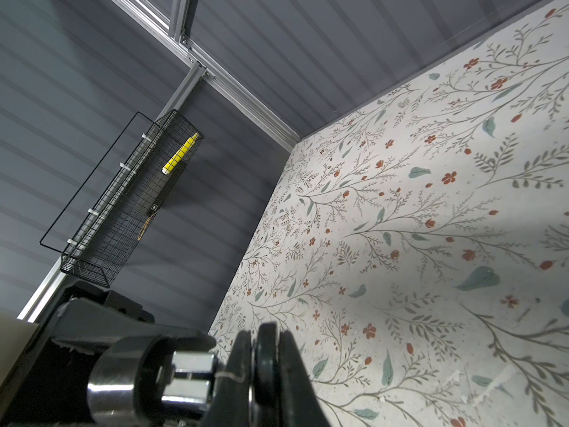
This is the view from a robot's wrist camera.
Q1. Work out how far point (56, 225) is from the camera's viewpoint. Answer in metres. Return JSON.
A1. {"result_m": 0.512}

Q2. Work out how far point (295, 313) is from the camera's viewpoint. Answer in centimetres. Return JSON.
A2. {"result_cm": 40.9}

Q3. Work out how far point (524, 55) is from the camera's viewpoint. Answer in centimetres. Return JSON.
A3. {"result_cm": 31.5}

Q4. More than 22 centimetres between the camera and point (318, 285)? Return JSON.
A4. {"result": true}

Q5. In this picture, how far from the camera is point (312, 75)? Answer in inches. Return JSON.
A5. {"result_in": 24.1}

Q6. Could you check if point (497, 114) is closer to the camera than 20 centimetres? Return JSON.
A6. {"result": false}

